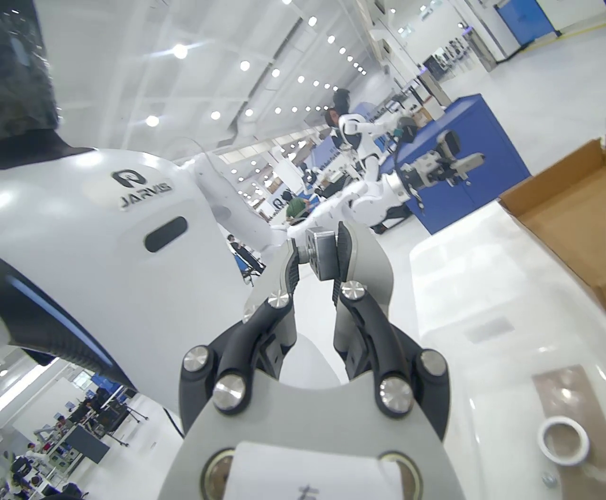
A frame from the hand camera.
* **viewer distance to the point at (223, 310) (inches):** 13.3
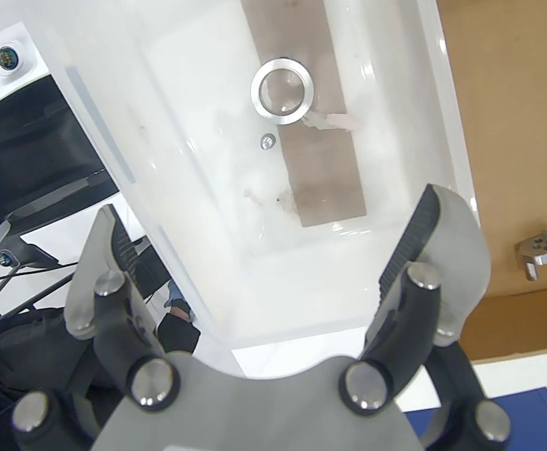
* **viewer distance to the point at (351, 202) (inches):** 10.8
